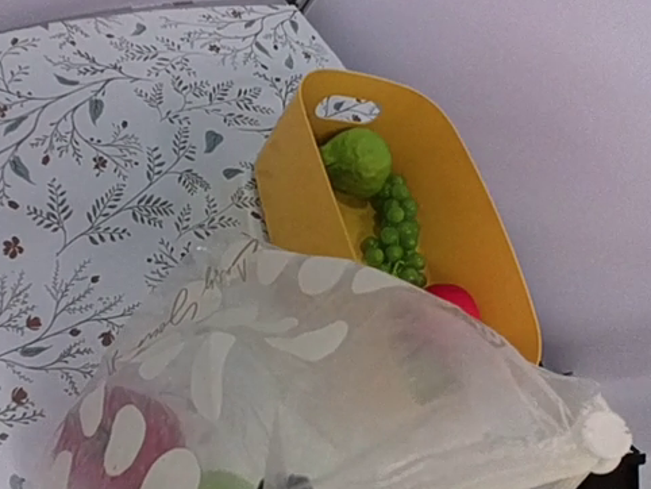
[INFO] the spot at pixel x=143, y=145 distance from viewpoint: 0.388 meters.
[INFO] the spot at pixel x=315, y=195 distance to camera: 0.340 meters.
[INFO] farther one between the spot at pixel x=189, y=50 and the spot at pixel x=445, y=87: The spot at pixel x=445, y=87.
